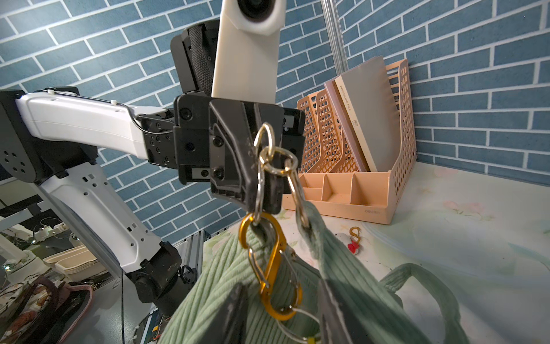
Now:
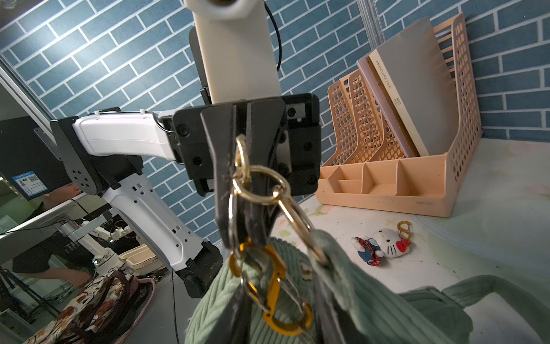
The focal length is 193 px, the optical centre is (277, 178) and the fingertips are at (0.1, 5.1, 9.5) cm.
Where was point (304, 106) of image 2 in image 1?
[293, 118]
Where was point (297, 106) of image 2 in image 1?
[287, 117]
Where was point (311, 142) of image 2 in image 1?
[295, 148]
